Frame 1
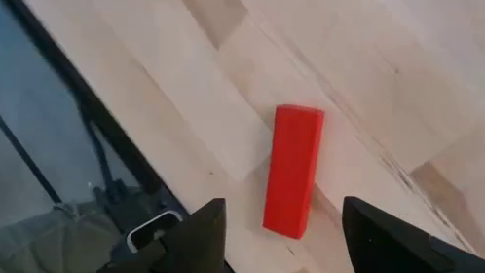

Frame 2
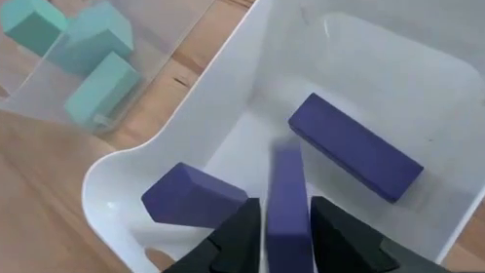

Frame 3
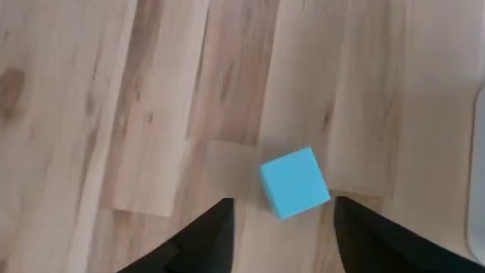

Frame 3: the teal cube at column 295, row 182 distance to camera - 0.165 metres.
